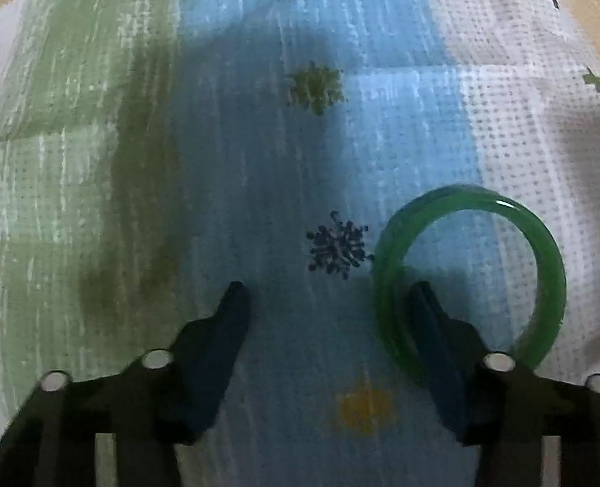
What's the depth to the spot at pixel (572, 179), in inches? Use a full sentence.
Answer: The camera is separated from the spot at pixel (572, 179) by 4.8 inches.
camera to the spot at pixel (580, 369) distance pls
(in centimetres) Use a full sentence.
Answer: Along the camera's viewing axis, the spot at pixel (580, 369) is 11.1 centimetres out.
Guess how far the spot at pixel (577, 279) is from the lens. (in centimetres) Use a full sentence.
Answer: Looking through the camera, the spot at pixel (577, 279) is about 11.6 centimetres away.
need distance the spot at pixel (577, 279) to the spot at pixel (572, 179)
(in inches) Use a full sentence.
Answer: The real-world distance between the spot at pixel (577, 279) and the spot at pixel (572, 179) is approximately 1.7 inches.
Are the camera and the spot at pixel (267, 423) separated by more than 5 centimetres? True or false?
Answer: true
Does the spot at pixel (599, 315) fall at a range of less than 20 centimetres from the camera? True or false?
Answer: true
